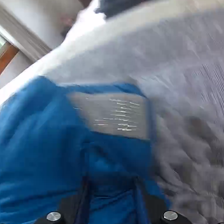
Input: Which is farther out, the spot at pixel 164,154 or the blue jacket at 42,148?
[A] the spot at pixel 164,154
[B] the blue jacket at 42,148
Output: A
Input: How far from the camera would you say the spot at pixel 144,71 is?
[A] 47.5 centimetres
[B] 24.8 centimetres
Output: B
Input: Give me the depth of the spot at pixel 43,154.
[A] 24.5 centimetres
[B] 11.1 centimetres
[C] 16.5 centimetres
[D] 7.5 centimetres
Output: B
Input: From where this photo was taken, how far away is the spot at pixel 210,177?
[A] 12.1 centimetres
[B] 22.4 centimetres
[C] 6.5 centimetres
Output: A
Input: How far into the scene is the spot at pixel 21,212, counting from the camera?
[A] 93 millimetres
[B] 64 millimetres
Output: A
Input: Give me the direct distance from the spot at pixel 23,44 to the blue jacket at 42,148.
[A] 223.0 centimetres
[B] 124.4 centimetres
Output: A
